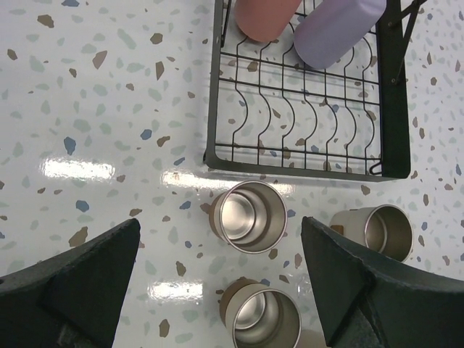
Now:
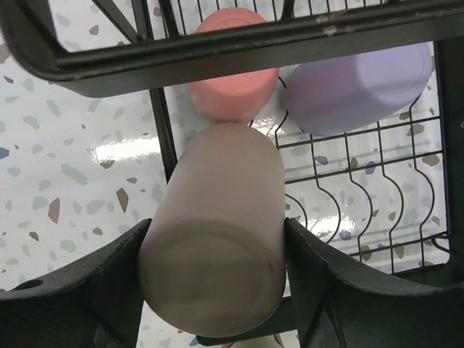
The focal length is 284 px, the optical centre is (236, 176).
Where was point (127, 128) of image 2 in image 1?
[178, 23]
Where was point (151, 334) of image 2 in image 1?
[147, 189]
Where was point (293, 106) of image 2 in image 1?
[300, 35]
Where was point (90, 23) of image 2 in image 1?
out of view
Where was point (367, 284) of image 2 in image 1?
on the gripper
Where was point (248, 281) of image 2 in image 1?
out of view
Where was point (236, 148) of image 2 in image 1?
out of view
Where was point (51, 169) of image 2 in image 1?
[109, 28]
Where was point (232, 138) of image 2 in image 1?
out of view
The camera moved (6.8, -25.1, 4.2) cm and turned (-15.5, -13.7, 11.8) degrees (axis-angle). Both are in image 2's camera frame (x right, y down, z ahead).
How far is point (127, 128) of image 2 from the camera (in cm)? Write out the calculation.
Same point in image 1: (178, 23)
Lens distortion: small
Without the rotation = (178, 23) rotated by (15.5, 13.7, -11.8) degrees = (198, -75)
Parallax in y = -75 − 128 = -203 px
Pixels from centre = -75 − 176 = -251 px
Depth = (focal length × move down − pixels from centre × move ahead) ÷ parallax = (284 × (-25.1) − (-251) × 4.2) ÷ (-203) = (-7128.4 − (-1054.2)) ÷ (-203) = -6074.2 ÷ (-203) = 29.9 cm
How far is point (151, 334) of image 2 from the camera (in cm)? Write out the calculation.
Same point in image 1: (147, 189)
Lens distortion: small
Without the rotation = (147, 189) rotated by (15.5, 13.7, -11.8) degrees = (213, 123)
Parallax in y = 123 − 334 = -211 px
Pixels from centre = 123 − 176 = -53 px
Depth = (focal length × move down − pixels from centre × move ahead) ÷ parallax = (284 × (-25.1) − (-53) × 4.2) ÷ (-211) = (-7128.4 − (-222.6)) ÷ (-211) = -6905.8 ÷ (-211) = 32.7 cm
